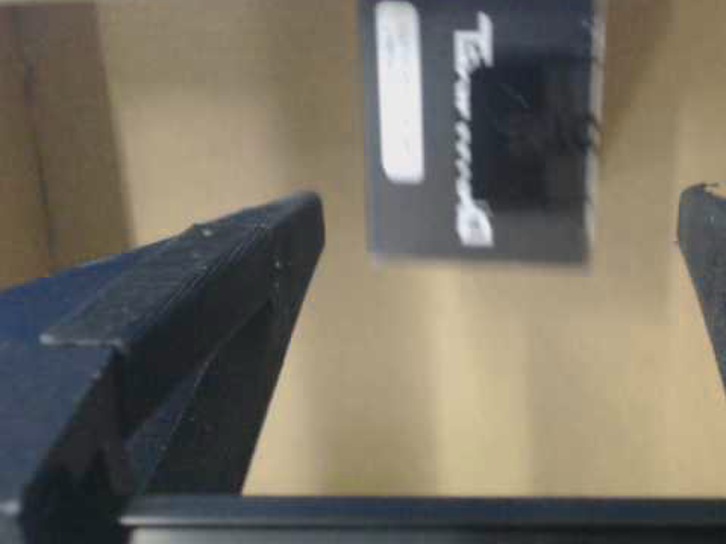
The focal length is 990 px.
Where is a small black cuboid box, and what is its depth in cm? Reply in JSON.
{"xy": [482, 75], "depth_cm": 19.3}
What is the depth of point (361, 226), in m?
0.27
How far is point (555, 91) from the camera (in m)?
0.19
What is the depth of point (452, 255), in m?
0.21
